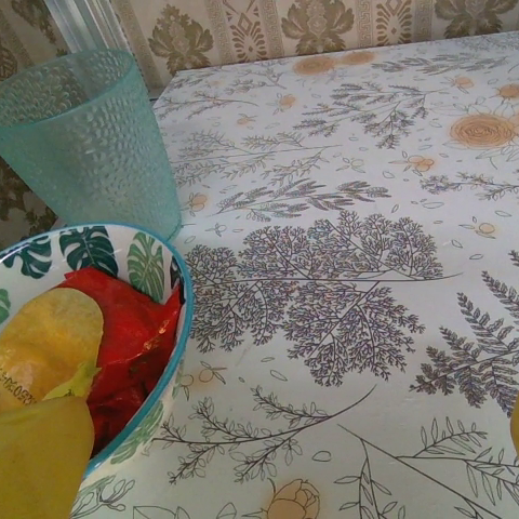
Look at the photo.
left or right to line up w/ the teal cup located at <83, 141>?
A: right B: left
B
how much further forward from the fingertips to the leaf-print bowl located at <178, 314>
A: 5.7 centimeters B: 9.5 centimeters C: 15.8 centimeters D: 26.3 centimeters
A
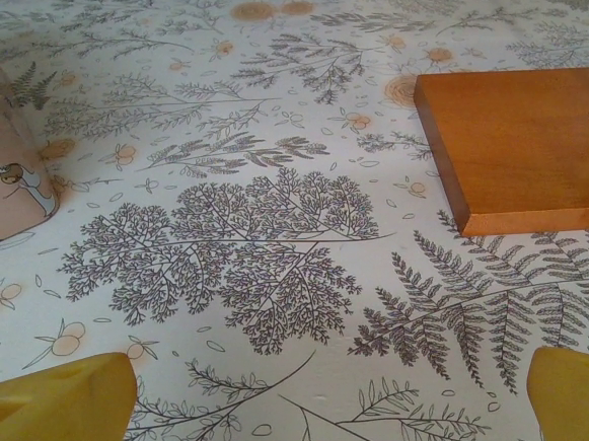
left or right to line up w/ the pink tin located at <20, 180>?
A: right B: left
B
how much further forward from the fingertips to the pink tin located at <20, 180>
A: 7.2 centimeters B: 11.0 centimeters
B
